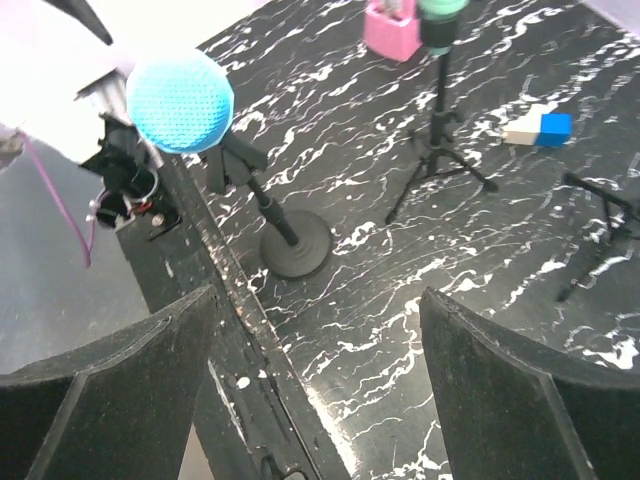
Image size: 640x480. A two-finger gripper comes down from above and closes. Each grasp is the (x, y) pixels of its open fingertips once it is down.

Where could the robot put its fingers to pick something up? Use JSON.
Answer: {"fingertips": [[525, 110], [528, 150]]}

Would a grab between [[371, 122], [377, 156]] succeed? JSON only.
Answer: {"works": false, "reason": "misses"}

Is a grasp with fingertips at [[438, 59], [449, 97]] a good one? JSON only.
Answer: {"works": true}

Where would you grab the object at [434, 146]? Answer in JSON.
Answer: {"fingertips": [[420, 88], [468, 77]]}

